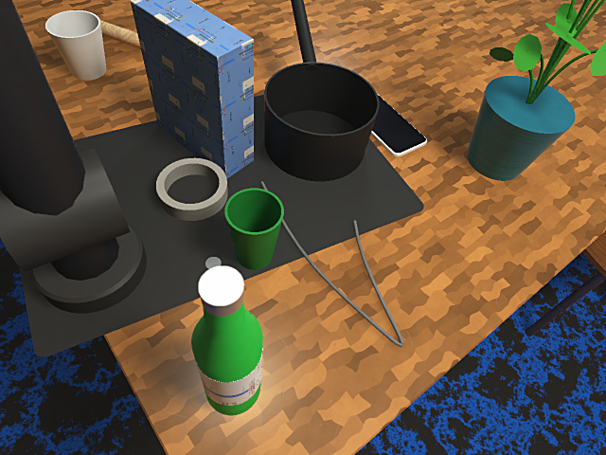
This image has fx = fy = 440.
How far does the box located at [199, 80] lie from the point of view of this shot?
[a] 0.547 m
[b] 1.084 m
[a] 0.547 m
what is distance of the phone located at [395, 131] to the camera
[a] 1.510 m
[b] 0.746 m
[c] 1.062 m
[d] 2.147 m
[b] 0.746 m
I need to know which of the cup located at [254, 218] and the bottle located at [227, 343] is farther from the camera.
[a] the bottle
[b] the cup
[b] the cup
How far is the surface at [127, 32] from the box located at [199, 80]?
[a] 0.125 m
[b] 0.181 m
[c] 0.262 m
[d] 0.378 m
[d] 0.378 m
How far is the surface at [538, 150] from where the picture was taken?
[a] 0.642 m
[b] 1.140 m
[a] 0.642 m
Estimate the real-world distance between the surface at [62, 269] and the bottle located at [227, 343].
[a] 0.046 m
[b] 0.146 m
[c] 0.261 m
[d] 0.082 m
[c] 0.261 m
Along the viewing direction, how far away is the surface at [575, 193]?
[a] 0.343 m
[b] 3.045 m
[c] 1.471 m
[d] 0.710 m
[d] 0.710 m
